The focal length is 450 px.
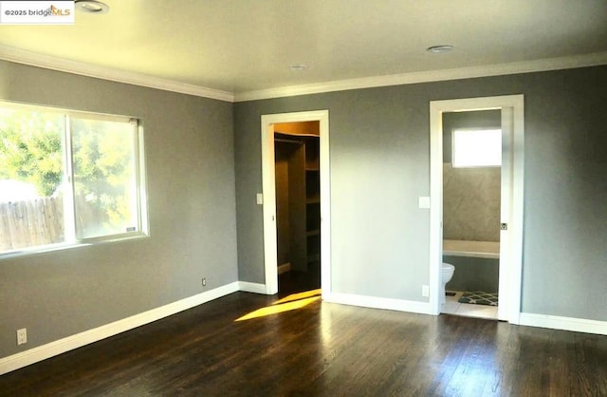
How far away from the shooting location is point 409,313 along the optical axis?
461cm

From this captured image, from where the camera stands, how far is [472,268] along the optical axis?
562 centimetres

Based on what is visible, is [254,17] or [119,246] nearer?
[254,17]

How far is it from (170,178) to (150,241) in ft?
2.27

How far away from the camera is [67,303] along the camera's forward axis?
3.75 meters

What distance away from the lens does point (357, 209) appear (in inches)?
192

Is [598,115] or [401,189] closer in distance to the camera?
[598,115]

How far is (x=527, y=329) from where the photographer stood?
411cm

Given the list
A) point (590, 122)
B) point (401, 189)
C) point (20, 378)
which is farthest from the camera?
point (401, 189)

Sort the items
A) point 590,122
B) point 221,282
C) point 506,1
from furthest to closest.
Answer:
point 221,282
point 590,122
point 506,1

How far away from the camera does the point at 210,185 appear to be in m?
5.24

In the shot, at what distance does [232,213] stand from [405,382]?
10.3 feet

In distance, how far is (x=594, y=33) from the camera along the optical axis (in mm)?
3137

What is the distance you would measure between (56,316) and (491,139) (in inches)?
225

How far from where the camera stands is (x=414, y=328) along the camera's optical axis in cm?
420

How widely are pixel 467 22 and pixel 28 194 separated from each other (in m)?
3.42

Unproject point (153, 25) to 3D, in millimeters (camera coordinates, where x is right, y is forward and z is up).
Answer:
(-936, 2820, 1078)

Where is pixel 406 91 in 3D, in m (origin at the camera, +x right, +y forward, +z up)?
(1.03, 4.54, 1.07)

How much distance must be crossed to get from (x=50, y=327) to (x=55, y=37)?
2.22 metres

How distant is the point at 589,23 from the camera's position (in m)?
2.89

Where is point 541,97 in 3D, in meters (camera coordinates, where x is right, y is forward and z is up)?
(2.11, 4.02, 0.90)

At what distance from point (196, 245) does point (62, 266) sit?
158 centimetres
